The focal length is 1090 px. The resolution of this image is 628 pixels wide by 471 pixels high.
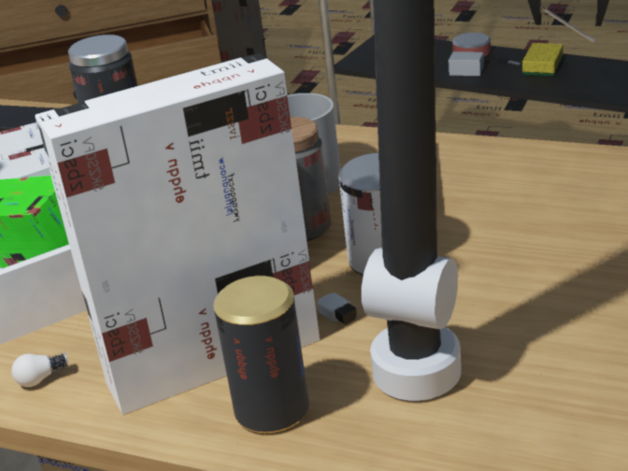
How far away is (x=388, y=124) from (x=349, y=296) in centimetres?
28.6

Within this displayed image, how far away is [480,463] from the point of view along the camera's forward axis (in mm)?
869

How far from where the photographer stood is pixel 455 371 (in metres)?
0.943

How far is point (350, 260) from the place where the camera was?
1119mm

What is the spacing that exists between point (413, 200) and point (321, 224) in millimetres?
324

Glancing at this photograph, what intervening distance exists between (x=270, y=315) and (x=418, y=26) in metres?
0.252

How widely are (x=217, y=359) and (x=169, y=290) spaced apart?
9.2cm

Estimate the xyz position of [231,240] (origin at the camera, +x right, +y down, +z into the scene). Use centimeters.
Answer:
(-7.1, 0.4, 94.0)

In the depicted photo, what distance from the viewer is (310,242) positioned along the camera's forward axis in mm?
1186

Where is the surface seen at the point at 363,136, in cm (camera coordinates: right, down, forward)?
(6.3, -12.6, 139.2)

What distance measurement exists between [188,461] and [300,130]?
38.7 cm

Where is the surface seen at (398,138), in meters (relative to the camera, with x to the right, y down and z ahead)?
(0.065, -0.075, 0.844)

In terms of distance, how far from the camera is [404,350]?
3.062ft

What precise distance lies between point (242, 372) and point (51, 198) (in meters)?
0.329

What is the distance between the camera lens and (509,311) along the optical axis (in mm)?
1039

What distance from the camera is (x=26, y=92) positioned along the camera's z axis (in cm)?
250.7

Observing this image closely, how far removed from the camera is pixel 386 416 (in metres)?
0.930

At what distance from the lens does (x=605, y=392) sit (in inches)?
36.42
